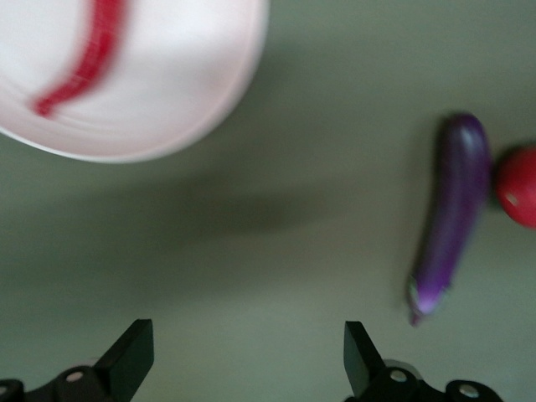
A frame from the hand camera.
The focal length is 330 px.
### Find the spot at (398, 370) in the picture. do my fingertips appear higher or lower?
higher

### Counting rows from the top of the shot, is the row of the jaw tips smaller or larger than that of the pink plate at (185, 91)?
larger

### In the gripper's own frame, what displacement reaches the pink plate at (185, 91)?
1.9 in to the left, 5.3 in up and 2.8 in forward

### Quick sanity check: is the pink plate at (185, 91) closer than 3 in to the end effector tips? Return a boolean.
false

